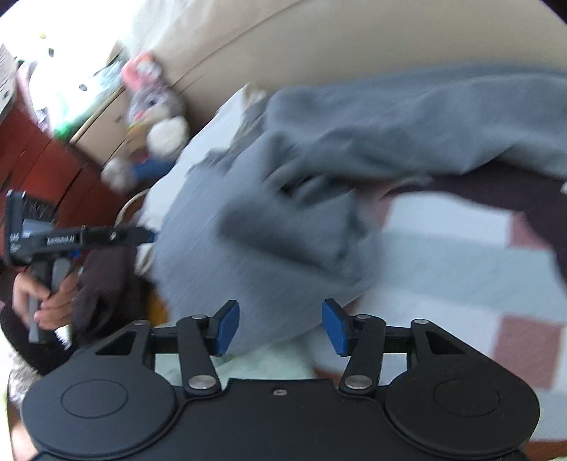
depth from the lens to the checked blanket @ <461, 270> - 18.6cm
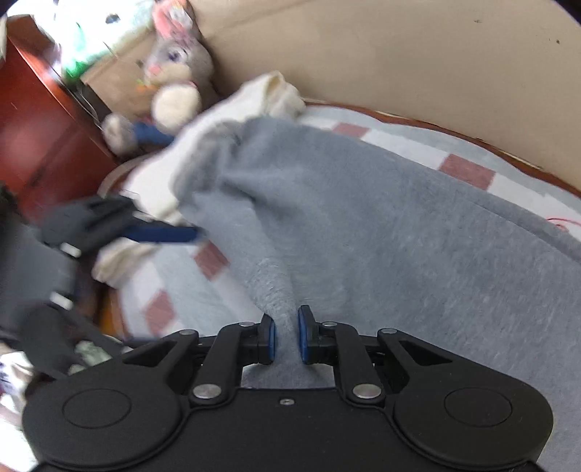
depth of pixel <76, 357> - 13.8cm
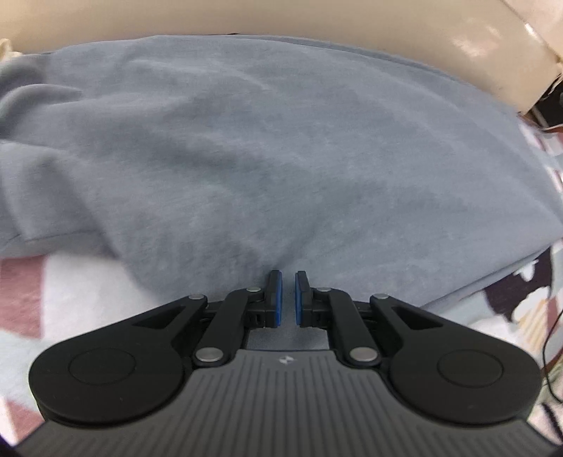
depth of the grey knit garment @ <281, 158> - 18.9cm
